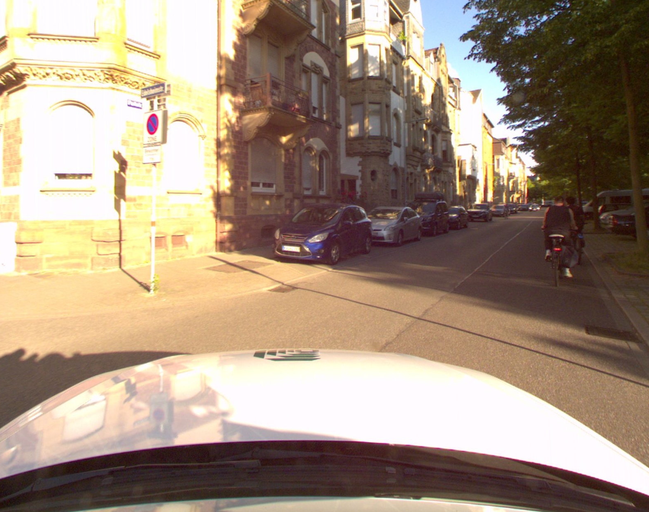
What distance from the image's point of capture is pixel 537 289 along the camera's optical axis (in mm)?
8243

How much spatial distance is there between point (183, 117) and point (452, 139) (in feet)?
121

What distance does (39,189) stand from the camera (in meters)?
8.24

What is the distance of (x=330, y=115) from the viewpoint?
59.8 feet

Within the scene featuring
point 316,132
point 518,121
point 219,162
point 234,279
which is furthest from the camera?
point 518,121

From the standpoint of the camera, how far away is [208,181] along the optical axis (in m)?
11.6

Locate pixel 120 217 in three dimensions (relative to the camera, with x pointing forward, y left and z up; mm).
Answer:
(9113, 4928, 881)

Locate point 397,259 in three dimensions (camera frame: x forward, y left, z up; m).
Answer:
(12.44, -2.12, -0.07)

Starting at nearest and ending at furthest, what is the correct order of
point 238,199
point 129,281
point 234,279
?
point 129,281 → point 234,279 → point 238,199

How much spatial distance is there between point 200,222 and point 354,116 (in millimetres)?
15653

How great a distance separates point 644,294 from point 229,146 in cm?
1028

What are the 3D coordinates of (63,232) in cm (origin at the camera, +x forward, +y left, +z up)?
(855, 596, 50)

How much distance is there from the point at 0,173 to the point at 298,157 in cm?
977

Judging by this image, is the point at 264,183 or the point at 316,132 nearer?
the point at 264,183

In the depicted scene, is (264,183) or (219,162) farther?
(264,183)

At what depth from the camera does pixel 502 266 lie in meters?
11.2

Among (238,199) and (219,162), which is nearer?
(219,162)

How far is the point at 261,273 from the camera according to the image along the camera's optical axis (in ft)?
30.6

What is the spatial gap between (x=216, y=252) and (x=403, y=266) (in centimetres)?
544

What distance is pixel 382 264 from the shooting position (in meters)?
11.2

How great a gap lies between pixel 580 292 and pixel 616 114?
7.80 m

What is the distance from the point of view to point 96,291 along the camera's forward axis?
696cm

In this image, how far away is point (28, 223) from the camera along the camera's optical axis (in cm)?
832
